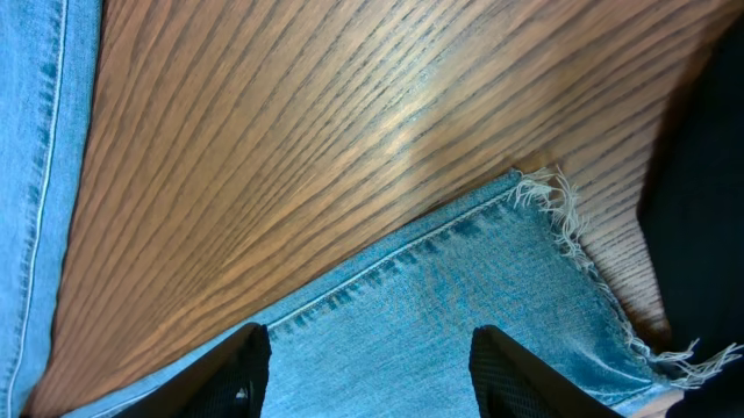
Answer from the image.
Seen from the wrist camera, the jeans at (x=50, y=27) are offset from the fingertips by 7.0 inches left.
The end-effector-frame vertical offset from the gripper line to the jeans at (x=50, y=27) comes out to 3.0 inches up.
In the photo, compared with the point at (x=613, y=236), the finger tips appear lower.
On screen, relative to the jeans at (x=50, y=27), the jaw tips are lower.
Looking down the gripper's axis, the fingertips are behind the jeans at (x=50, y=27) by 6.1 inches.
